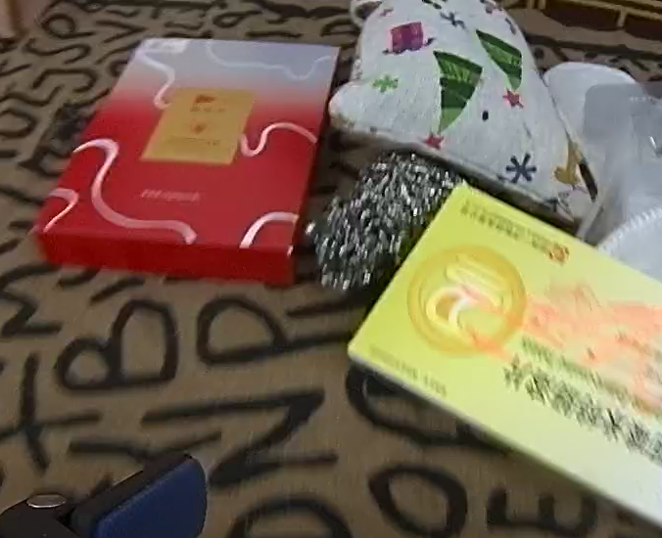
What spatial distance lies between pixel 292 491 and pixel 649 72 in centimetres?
30.2

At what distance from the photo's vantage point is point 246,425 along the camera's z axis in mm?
216

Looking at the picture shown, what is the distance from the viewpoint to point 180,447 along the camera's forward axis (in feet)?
0.687

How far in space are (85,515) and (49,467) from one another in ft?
0.376

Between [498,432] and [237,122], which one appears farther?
[237,122]

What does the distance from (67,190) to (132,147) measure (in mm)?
33

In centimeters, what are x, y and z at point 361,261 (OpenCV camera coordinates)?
(1.0, -0.2, 23.4)

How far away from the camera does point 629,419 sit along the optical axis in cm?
18.5

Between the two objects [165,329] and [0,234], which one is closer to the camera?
[165,329]

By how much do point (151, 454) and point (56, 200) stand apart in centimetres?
10.9

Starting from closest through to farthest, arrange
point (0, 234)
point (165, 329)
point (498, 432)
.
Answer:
point (498, 432) → point (165, 329) → point (0, 234)

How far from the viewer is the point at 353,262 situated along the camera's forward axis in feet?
0.771

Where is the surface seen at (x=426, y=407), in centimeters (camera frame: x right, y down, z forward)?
(2.9, 4.3, 22.1)

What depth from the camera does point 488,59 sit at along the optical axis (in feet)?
0.878

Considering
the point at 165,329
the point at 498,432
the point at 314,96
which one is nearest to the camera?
the point at 498,432

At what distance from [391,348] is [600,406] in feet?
0.202

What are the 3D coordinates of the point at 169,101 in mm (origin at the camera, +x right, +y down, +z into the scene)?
(-70, -71, 304)

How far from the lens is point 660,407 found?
18.4 centimetres

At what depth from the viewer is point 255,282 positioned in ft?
0.842

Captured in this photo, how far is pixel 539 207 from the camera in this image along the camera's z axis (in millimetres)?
262

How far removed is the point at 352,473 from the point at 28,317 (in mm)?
127

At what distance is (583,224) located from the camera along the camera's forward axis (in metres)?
0.252

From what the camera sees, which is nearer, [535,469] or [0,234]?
[535,469]
